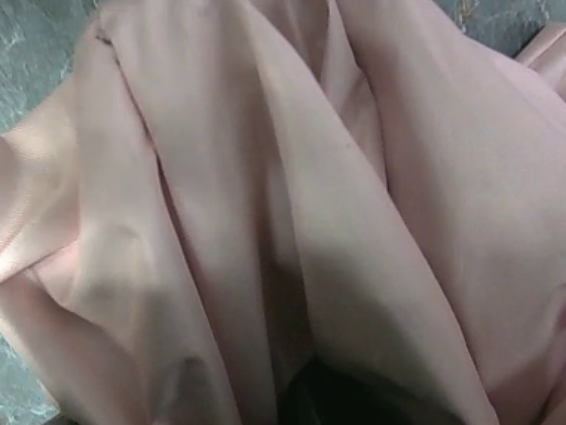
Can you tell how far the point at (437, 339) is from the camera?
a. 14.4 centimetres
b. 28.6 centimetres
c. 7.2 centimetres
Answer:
c
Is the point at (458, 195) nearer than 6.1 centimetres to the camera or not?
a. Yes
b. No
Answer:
b
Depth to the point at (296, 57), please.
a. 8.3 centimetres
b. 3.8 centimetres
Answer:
a
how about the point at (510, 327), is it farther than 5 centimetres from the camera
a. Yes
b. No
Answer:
a
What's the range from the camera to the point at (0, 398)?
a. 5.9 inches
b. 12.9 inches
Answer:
a
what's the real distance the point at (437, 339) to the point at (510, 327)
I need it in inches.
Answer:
0.5 inches
